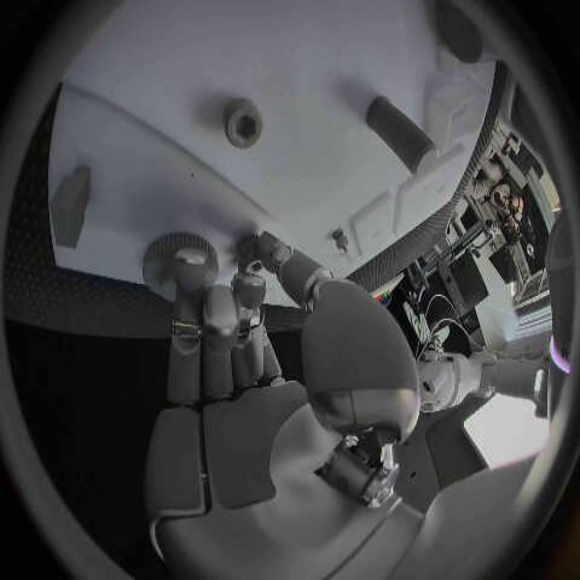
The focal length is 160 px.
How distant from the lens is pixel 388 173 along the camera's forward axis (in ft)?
0.368

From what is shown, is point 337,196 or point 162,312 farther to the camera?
point 162,312

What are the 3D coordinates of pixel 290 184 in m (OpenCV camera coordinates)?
(0.003, -0.050, 0.088)

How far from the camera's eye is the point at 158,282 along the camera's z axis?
100 mm

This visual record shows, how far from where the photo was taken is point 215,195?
85mm

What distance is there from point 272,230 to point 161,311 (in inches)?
6.18

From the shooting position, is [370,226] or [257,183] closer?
[257,183]

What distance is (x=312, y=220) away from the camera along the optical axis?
5.46 inches

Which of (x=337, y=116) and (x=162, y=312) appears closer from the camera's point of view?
(x=337, y=116)

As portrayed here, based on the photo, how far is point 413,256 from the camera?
0.474m

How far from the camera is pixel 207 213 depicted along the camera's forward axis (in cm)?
9.2

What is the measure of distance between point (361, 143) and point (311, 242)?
0.324ft

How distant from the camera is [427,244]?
415mm

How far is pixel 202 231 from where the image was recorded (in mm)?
103

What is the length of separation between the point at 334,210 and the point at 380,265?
0.299 m

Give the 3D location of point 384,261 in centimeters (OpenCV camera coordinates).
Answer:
(24.8, -5.6, 36.1)

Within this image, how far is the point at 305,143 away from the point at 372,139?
4.7cm
